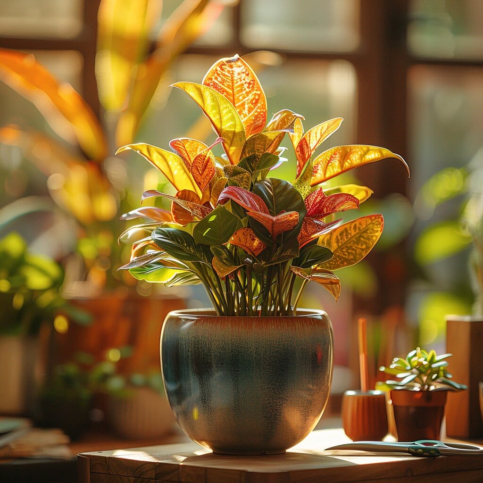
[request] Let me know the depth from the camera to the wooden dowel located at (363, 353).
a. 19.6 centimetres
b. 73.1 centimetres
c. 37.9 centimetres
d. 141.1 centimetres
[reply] d.
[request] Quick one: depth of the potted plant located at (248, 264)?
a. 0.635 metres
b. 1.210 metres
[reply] b.
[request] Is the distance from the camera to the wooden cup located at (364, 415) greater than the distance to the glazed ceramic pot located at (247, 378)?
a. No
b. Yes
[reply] b.
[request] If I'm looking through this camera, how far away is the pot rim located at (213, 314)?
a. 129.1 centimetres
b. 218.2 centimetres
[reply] a.
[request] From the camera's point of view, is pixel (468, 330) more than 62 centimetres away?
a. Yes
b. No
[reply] a.
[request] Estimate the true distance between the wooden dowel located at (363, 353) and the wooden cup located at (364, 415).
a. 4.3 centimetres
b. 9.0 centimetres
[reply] b.
